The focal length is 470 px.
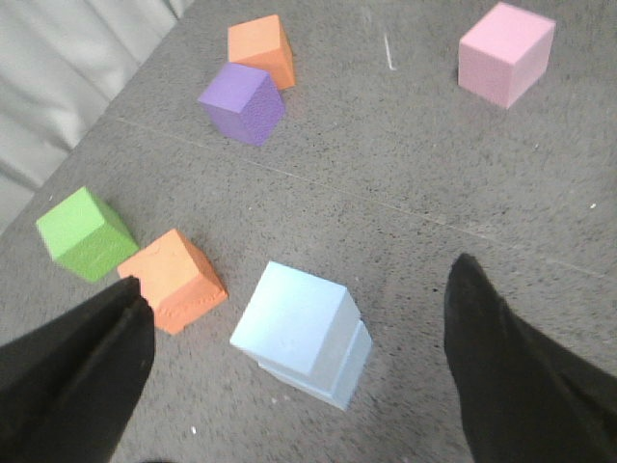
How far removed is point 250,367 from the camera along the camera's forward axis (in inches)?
16.25

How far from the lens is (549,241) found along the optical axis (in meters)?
0.40

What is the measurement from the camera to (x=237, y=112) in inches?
19.37

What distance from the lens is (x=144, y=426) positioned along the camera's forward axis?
1.347 ft

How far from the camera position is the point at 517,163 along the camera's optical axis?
0.45 metres

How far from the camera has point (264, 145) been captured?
21.26 inches

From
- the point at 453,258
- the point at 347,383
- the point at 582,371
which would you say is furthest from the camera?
the point at 453,258

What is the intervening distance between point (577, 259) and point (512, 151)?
0.12 m

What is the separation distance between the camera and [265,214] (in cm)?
49.0

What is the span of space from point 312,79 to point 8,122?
0.35 m

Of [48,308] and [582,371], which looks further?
[48,308]

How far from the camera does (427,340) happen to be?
15.17 inches

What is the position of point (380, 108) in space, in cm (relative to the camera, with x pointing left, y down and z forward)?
(-7.8, -11.2, 52.3)

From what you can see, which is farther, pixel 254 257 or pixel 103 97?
pixel 103 97

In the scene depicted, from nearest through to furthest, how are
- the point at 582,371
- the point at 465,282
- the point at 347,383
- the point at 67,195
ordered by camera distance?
the point at 582,371, the point at 465,282, the point at 347,383, the point at 67,195

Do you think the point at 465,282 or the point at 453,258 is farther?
the point at 453,258

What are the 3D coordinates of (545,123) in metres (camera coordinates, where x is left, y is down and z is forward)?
(-0.227, -0.083, 0.459)

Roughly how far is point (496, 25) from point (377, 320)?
0.988 feet

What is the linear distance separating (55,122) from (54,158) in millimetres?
45

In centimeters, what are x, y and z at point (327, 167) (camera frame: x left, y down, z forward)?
(-1.9, -4.5, 50.2)

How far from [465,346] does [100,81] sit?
64.9 centimetres

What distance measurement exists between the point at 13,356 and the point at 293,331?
0.762ft

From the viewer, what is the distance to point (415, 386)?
0.37m
